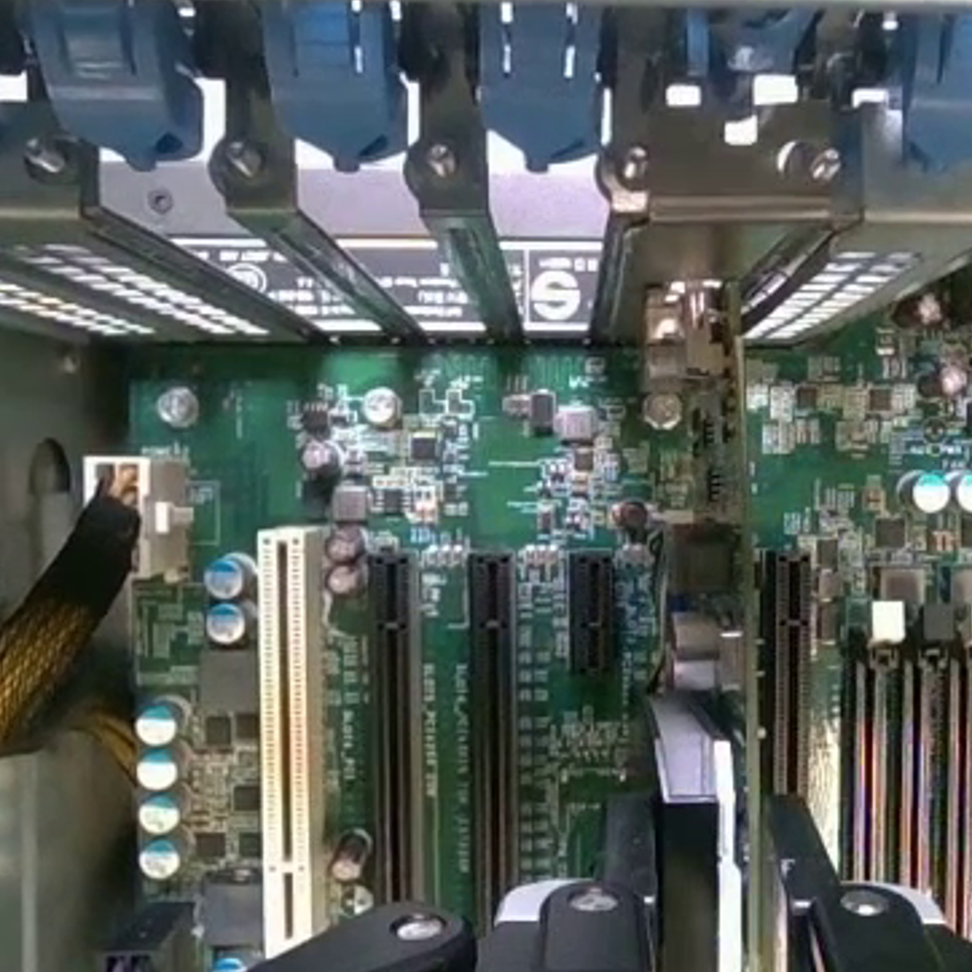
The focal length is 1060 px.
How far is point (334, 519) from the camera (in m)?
0.219
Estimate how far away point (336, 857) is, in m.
0.215
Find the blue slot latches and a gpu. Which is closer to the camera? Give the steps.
Blue slot latches: at (543, 81), depth ≈ 10.0 cm
Gpu: at (691, 806), depth ≈ 13.6 cm
Compare the depths: 10.0 < 13.6
Closer to the camera: blue slot latches
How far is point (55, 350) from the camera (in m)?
0.201
